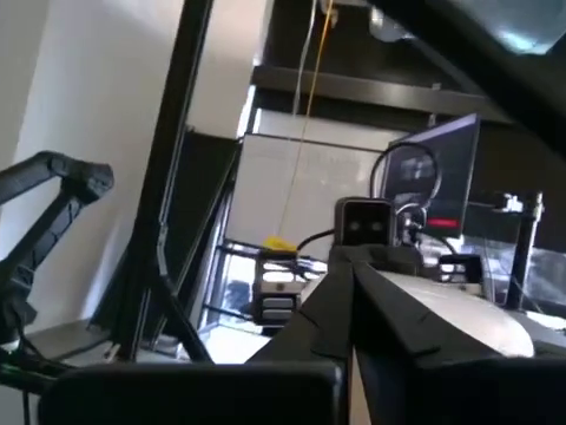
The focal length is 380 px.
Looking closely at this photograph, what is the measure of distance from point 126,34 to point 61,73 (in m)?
0.615

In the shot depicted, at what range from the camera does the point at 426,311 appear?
2.84 inches

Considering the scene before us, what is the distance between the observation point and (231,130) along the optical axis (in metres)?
3.285

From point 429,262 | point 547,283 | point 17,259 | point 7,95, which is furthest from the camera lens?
point 547,283

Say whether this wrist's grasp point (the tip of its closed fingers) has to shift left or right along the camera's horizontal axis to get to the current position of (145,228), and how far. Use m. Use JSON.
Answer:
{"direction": "left", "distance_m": 0.225}

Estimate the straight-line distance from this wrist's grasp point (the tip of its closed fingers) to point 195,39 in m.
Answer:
0.590

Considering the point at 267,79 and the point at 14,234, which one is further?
the point at 267,79

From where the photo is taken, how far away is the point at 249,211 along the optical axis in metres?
2.974

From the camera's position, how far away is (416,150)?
1140mm

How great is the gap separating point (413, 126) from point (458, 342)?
10.506 feet

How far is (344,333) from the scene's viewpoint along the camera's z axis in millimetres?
65

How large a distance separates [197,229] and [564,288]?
2843mm

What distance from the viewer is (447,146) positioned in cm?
97.1

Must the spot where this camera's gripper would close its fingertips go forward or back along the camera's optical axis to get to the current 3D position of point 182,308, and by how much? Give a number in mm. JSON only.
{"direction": "forward", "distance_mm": 482}

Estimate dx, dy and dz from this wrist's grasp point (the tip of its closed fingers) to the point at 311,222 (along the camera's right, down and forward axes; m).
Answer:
(0.198, 0.054, 2.674)

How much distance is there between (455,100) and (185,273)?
2.501 m

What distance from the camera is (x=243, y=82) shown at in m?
3.316

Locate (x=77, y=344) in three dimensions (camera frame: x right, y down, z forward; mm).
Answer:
(-1383, 890, 2696)

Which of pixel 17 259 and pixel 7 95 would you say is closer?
pixel 17 259

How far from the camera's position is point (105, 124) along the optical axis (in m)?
2.913

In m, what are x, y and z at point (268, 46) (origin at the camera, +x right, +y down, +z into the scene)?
(-0.123, -1.479, 3.425)

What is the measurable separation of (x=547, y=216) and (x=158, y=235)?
125.32 inches

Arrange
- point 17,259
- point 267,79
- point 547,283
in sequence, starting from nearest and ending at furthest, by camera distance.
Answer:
1. point 17,259
2. point 547,283
3. point 267,79

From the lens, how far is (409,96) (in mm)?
3065

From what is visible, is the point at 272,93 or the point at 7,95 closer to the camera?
the point at 7,95

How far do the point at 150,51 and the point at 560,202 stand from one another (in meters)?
3.469

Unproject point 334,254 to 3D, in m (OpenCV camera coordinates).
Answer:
(0.038, 0.031, 0.279)
